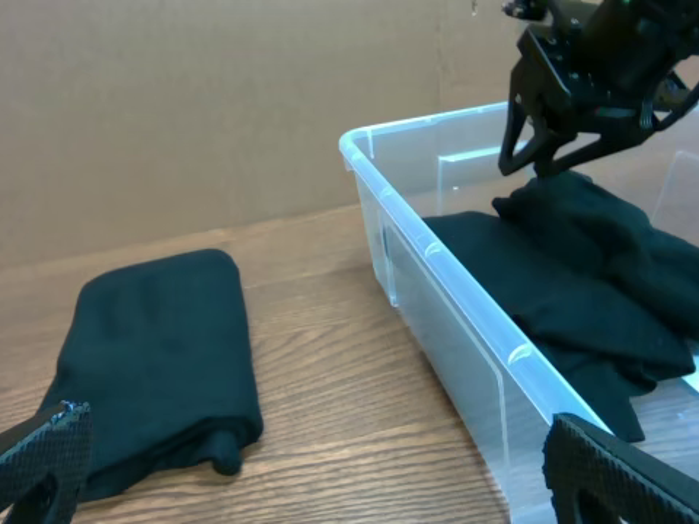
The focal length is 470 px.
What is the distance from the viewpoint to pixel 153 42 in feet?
1.61

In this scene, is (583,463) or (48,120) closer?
(583,463)

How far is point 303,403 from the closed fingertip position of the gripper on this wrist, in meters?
0.24

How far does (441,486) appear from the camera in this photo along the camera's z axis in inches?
10.44

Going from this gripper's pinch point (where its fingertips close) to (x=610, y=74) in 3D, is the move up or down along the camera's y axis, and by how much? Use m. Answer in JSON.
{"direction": "up", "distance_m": 0.144}

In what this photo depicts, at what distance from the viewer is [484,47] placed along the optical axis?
1.883 feet

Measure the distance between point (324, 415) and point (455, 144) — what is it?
266 mm

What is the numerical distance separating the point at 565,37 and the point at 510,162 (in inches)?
3.66

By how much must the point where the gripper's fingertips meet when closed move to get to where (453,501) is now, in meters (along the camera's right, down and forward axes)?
(0.063, 0.095, 0.162)

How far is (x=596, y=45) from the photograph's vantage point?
0.28 m

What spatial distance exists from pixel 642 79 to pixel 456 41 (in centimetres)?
32.2

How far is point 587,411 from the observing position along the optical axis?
144mm

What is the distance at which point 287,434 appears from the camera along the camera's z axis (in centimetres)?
30.6

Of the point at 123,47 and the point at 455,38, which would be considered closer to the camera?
the point at 123,47

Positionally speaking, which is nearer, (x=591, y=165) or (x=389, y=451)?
(x=389, y=451)

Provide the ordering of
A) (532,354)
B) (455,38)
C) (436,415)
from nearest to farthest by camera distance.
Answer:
(532,354), (436,415), (455,38)

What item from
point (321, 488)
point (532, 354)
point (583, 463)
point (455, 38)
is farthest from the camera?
point (455, 38)

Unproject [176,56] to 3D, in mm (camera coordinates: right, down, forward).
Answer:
(-188, -224, 501)

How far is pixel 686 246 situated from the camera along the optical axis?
0.34 meters

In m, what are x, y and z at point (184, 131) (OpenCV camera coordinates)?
(-0.194, -0.152, 0.540)

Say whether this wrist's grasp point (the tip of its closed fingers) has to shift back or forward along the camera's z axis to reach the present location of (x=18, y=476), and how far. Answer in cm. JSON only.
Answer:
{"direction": "back", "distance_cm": 2.5}

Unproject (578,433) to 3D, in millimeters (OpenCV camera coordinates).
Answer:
(41, 30, 86)

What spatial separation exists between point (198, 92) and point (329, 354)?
34.2cm

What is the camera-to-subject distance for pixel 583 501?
85 millimetres

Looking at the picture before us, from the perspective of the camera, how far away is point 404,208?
0.27 metres

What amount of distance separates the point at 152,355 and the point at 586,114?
32.3 centimetres

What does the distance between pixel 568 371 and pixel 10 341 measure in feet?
1.56
